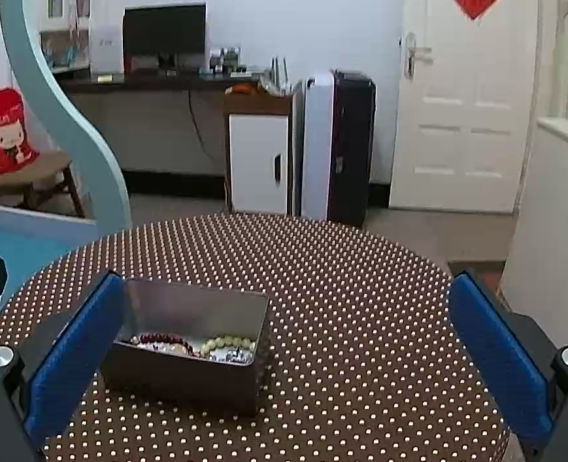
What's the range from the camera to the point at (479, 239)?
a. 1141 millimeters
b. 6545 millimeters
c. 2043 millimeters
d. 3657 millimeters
c. 2043 millimeters

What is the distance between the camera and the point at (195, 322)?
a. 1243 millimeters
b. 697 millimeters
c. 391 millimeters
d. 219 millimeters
c. 391 millimeters

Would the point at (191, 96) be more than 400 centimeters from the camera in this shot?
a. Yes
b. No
b. No

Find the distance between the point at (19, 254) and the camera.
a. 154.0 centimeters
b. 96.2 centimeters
b. 96.2 centimeters

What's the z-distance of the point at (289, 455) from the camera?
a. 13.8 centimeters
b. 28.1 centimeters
b. 28.1 centimeters

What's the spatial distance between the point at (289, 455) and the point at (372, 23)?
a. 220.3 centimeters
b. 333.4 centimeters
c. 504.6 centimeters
a. 220.3 centimeters

